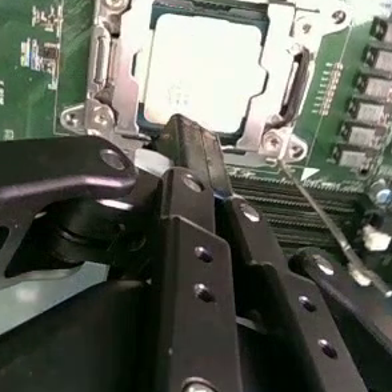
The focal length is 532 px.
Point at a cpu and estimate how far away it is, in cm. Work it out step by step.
Location: (200, 65)
Edges: (148, 65), (264, 82)
Apparent span = sqrt((264 - 148)**2 + (82 - 65)**2) = 117 px
Actual span ~ 4.4 cm
Distance from the camera = focal length * actual span / apparent span = 532 * 4.4 / 117 = 20.0 cm
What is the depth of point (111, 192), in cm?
10.8
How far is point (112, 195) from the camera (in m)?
0.11
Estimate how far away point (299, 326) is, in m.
0.09
